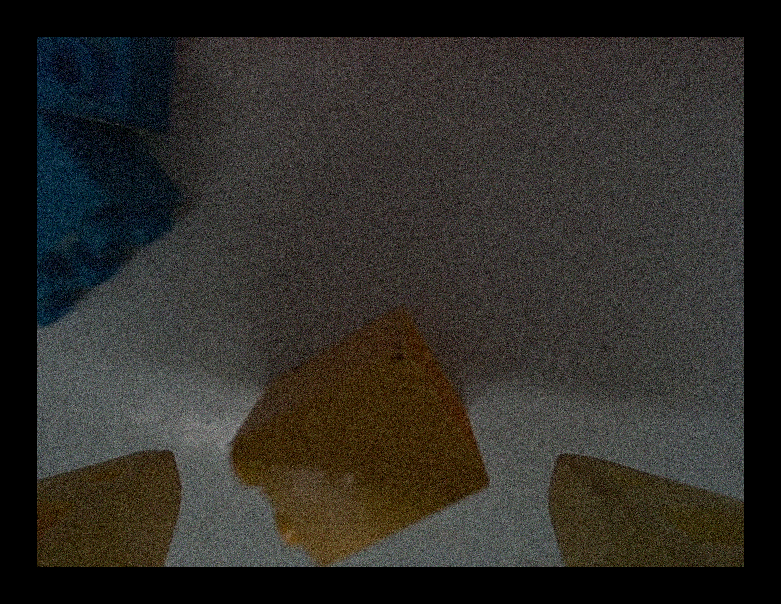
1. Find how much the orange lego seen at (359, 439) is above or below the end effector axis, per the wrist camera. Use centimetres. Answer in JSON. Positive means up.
{"up_cm": 1.0}
